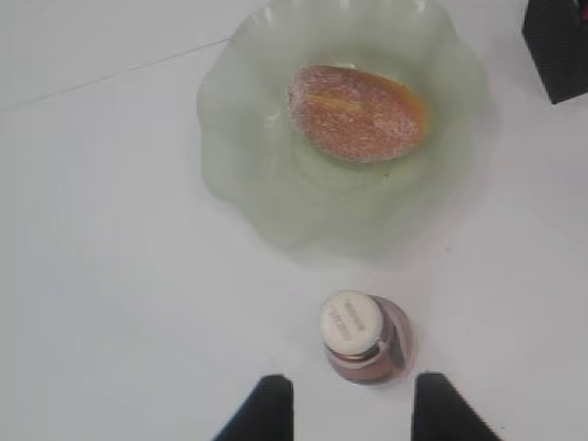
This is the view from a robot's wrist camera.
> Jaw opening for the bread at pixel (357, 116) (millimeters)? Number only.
65
